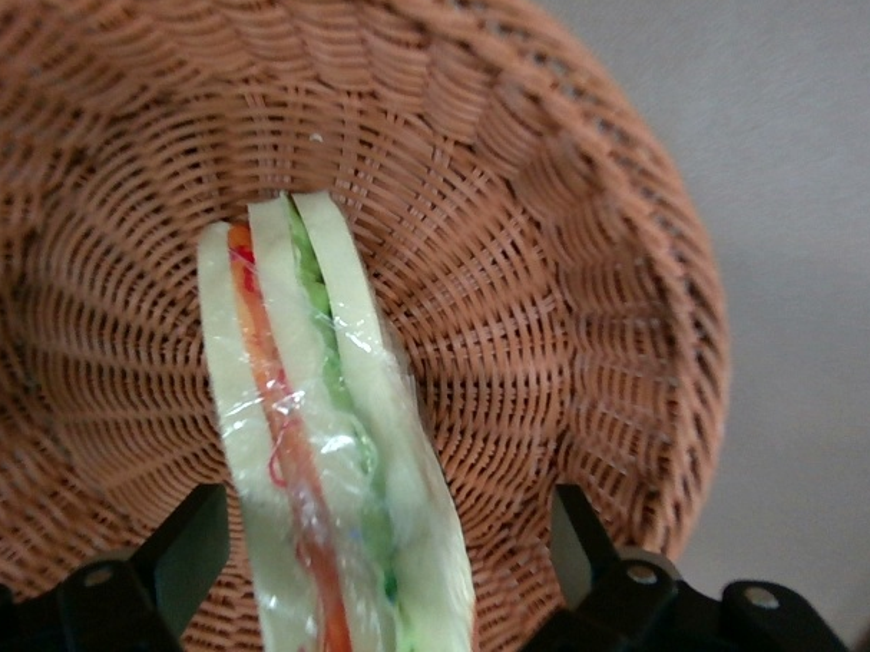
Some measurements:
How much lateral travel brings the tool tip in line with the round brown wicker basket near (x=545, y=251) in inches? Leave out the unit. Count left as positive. -2.0
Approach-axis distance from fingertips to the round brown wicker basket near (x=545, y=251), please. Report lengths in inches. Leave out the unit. 1.8
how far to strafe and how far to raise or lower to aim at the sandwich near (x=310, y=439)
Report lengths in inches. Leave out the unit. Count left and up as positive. +0.8, +0.9
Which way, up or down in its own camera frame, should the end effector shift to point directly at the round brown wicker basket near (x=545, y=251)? up
